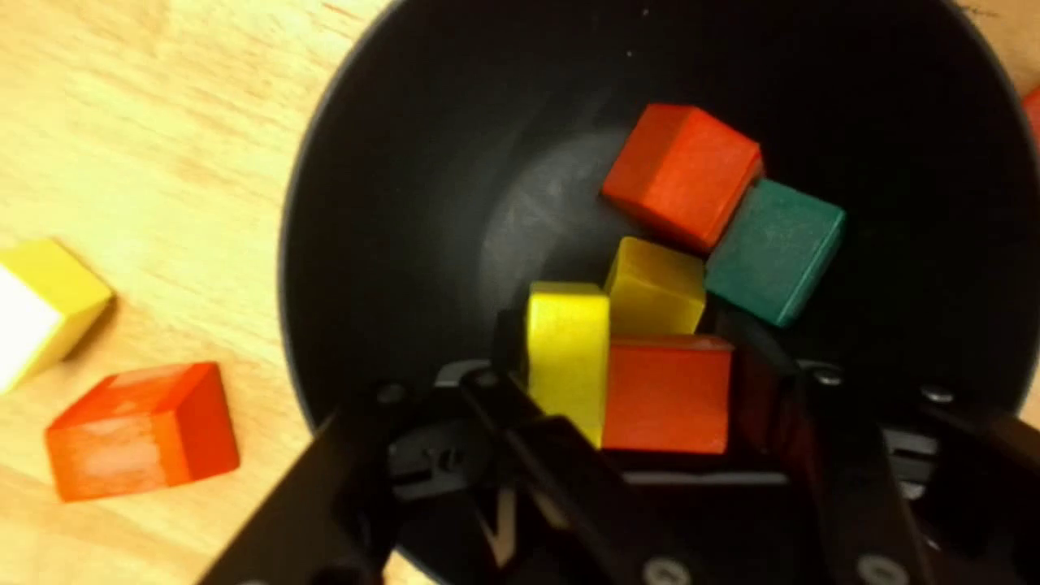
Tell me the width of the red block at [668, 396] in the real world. 3.1 cm
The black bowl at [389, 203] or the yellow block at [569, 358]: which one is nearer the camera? the yellow block
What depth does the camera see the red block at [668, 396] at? 14.8 cm
